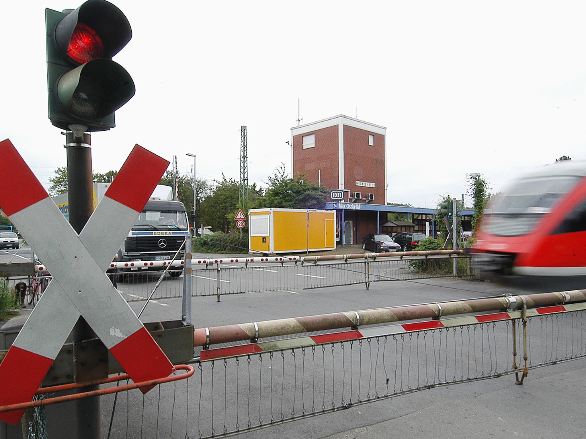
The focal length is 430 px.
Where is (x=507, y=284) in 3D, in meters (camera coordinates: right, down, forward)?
(4.99, 1.52, 9.72)

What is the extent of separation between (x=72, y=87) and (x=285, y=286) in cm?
1143

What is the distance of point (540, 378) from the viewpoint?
484 cm

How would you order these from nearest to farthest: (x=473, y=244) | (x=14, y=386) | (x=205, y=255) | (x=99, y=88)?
(x=14, y=386), (x=99, y=88), (x=473, y=244), (x=205, y=255)

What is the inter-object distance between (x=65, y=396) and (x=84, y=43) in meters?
1.75

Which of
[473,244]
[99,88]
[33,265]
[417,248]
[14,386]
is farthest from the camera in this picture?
[417,248]

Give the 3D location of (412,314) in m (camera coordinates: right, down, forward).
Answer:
(1.05, 0.83, 3.70)

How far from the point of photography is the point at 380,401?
4.37 m

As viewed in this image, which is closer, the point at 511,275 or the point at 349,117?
the point at 511,275

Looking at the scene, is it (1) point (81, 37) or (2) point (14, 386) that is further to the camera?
(1) point (81, 37)

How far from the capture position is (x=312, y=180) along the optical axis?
1744 inches

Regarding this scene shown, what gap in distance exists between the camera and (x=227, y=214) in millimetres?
39021

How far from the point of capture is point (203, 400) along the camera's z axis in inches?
177

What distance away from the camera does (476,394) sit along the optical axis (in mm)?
4449

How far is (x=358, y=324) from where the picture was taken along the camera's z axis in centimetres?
350

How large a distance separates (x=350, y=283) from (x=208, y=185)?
55.9 metres

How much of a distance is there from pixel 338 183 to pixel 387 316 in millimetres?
38513

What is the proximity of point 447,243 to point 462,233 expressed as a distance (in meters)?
5.76

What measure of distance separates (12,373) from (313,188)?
34.2 m

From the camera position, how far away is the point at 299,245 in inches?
1088

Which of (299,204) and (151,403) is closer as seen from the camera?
(151,403)

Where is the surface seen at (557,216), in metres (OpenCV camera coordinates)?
(5.86, -0.07, 9.20)

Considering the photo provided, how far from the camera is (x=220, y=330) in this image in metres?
3.01
